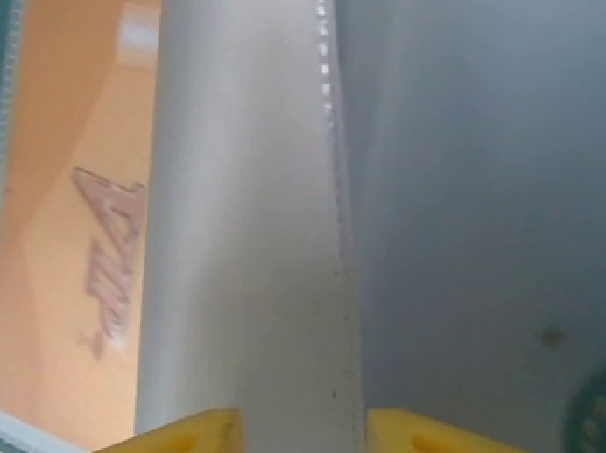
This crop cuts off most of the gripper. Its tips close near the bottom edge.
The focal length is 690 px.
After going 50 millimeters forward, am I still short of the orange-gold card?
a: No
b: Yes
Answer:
a
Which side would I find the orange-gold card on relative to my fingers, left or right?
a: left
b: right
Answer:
a
